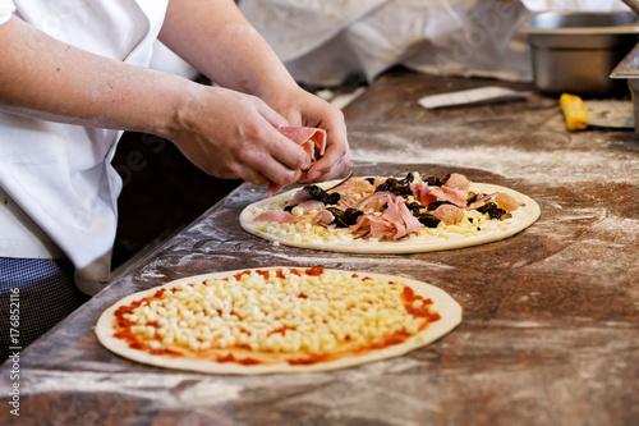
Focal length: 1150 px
Question: How far is the raw pizza with toppings @ (277, 321) from me, looking through this camera? (in m) Format: JSON
Answer: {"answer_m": 1.005}

Question: Please report the distance between the lens and the slice of ham @ (389, 220). (in m) Format: JSON
Answer: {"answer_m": 1.195}

Question: whats closer to the camera the spot at (547, 265) or the uncooked pizza base @ (238, 369)
Format: JSON
Answer: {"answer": "uncooked pizza base @ (238, 369)"}

Question: What's the depth to the spot at (295, 293)? (in m) Format: JSON
Answer: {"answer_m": 1.062}

Question: How far would I have to move to get from the raw pizza with toppings @ (277, 321) to the slice of ham @ (389, 220) in a straight line? (in m) Format: JSON
Answer: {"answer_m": 0.235}

